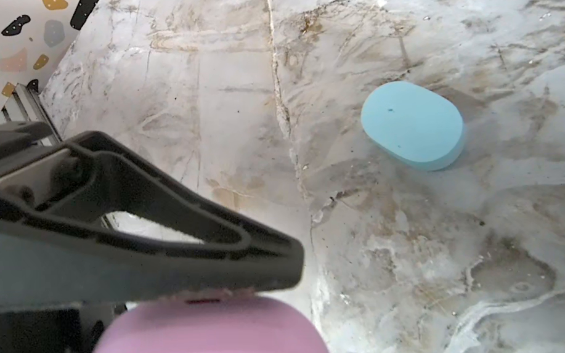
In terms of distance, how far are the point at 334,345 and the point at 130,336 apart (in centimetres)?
20.8

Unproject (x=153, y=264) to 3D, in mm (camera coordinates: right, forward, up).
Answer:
(-28, 87, -18)

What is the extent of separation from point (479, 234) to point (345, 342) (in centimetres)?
9.7

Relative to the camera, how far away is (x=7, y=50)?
1.749 feet

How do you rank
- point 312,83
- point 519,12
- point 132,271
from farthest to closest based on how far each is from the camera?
point 312,83 → point 519,12 → point 132,271

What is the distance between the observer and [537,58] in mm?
264

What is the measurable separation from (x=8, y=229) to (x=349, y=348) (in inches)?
8.99

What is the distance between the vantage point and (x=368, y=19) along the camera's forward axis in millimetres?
321

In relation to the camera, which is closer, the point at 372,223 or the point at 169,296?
the point at 169,296

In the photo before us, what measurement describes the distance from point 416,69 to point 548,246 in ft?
0.399

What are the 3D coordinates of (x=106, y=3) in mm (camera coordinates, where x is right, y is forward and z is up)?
(-236, 509, 217)

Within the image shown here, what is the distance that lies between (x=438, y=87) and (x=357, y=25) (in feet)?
0.260

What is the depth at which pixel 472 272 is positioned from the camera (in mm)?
251

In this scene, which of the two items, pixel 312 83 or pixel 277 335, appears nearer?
pixel 277 335

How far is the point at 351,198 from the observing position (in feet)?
0.957

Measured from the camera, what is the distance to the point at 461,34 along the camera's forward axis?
0.287 meters

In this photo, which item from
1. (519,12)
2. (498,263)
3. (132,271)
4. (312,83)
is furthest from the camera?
(312,83)

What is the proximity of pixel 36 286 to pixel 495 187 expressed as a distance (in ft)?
0.797

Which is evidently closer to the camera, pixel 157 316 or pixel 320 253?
pixel 157 316

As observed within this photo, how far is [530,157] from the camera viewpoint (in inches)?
9.97

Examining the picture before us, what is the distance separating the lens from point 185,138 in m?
0.377

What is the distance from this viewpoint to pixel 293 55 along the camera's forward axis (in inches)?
13.56

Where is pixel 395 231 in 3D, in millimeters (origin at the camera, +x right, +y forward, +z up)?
(66, 274, -30)
